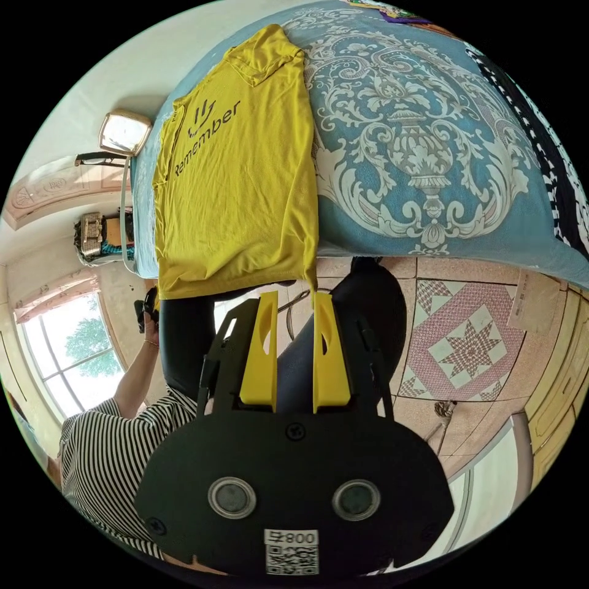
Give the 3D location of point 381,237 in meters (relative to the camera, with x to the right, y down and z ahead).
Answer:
(0.116, -0.083, 0.212)

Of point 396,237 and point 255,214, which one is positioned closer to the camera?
point 396,237

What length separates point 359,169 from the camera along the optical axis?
6.95 inches

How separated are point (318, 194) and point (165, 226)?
667mm

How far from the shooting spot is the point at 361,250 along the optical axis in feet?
0.837

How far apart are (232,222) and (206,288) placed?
209mm

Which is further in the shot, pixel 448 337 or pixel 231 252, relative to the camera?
pixel 448 337

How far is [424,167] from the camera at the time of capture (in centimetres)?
13.4

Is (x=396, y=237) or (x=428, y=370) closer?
(x=396, y=237)

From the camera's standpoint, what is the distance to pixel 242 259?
0.344 metres

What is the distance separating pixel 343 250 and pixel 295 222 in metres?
0.095

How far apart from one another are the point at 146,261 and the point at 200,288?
30.30 inches

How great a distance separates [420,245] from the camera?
0.649 feet

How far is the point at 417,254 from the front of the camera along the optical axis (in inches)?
9.07

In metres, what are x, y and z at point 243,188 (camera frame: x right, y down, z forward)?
(-0.103, -0.208, 0.280)

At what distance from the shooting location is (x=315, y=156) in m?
0.202

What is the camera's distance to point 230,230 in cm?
32.0

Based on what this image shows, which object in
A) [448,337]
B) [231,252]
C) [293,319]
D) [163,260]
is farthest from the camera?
[293,319]

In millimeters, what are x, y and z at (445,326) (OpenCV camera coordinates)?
(749, 141, 667)

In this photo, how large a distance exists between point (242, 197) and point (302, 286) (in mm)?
789

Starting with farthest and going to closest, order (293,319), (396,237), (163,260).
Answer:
(293,319) → (163,260) → (396,237)

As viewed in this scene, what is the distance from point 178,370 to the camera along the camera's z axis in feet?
1.388

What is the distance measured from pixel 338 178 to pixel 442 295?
80.4 cm
